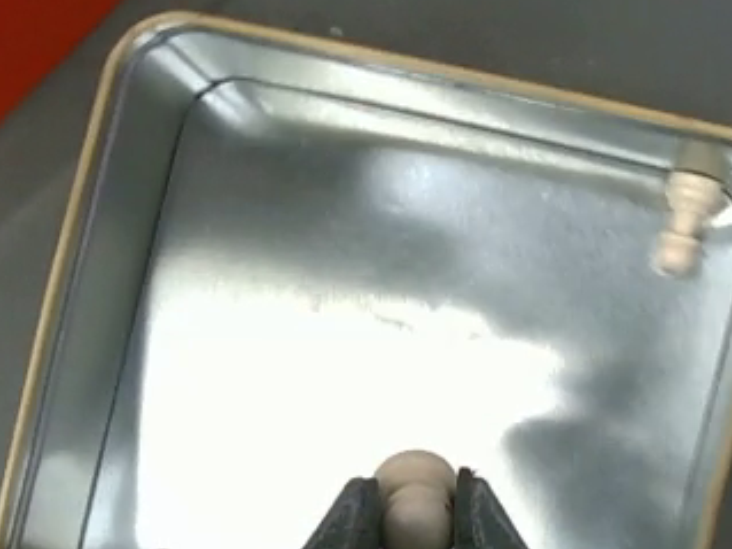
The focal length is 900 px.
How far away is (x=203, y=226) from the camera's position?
29.7cm

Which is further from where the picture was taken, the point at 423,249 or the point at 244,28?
the point at 423,249

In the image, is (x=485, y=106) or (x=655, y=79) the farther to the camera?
(x=655, y=79)

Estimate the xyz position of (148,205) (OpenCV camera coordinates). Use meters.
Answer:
(-0.067, -0.020, 0.289)

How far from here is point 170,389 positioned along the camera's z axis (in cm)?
29.3

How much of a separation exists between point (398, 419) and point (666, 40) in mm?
144

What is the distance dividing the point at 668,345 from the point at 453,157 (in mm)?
88

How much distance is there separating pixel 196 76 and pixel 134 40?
36mm

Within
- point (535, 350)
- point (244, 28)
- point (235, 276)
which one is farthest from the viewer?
point (235, 276)

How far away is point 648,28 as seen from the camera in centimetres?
28.1

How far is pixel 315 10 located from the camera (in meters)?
0.302

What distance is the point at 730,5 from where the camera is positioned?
10.90 inches

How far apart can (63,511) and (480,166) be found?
16.4cm

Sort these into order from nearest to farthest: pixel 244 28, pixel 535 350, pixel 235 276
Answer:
1. pixel 244 28
2. pixel 535 350
3. pixel 235 276

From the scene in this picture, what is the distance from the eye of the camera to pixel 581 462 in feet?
0.873

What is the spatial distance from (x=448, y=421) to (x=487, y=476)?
0.021 meters

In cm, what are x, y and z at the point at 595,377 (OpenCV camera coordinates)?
(7.0, 3.1, 26.8)

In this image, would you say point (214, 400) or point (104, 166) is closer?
point (104, 166)

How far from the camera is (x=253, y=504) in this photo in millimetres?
283

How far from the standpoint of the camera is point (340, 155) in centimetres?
29.1

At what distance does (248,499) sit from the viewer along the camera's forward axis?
28.4cm

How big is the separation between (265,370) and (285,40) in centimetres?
10.1

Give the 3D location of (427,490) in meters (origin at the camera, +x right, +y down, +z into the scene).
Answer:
(0.009, 0.033, 0.133)
